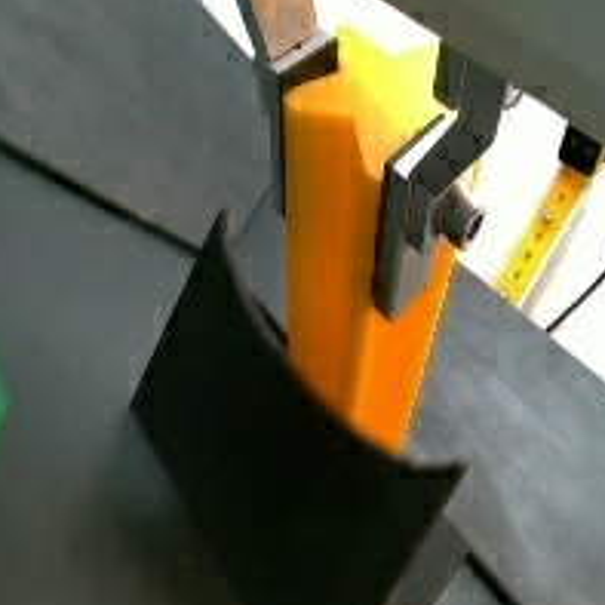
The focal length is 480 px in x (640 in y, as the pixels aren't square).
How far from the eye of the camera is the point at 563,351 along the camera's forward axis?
0.44 m

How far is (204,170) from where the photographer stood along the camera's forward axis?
1.599 ft

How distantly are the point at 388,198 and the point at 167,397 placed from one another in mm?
118

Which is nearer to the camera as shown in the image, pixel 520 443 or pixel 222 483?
pixel 222 483

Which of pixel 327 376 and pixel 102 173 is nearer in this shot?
pixel 327 376

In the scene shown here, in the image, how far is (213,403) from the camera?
18.1 cm

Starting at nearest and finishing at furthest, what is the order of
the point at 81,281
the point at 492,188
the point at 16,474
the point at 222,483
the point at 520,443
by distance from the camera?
the point at 16,474 < the point at 222,483 < the point at 81,281 < the point at 520,443 < the point at 492,188

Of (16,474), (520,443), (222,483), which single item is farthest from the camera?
(520,443)

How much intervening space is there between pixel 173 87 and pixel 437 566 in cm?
39.2

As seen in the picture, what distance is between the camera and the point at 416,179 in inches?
4.27

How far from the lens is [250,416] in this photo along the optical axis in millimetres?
171

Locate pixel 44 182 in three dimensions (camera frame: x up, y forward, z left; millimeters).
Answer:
(63, 347, 183)

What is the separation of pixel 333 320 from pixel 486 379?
1.027 feet

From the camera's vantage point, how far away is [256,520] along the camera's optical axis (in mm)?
162

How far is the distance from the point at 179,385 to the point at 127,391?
0.116ft

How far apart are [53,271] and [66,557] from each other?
0.509 feet

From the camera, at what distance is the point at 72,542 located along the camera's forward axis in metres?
0.13

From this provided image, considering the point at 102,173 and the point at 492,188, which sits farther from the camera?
the point at 492,188

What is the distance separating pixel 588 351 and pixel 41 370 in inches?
20.99

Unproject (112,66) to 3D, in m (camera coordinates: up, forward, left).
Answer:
(0.146, 0.407, 0.157)

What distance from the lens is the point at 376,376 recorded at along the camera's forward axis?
16.1cm

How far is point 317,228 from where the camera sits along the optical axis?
0.14 metres

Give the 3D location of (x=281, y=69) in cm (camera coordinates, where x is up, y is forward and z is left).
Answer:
(4.6, 12.9, 0.6)
